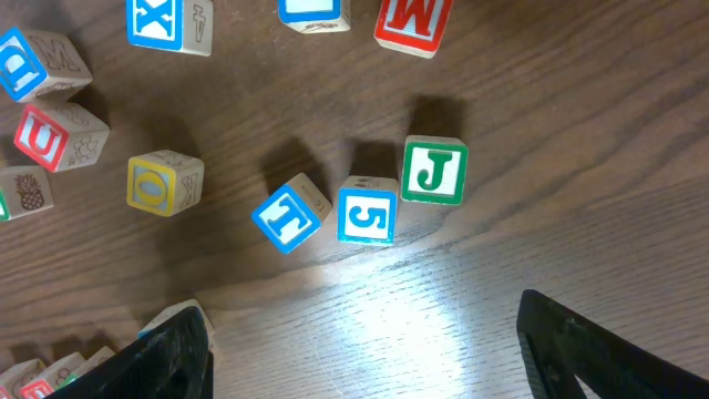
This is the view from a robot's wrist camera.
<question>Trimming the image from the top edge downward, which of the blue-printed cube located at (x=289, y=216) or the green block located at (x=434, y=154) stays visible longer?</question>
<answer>the blue-printed cube</answer>
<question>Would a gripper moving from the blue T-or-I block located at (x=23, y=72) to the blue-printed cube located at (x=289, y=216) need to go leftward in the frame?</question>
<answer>no</answer>
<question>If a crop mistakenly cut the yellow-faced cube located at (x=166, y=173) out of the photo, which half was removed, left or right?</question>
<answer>left</answer>
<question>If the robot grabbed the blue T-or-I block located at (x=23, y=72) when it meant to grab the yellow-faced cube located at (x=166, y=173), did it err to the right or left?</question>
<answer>left</answer>
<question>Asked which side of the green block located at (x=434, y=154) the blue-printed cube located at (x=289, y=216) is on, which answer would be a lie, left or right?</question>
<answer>right</answer>
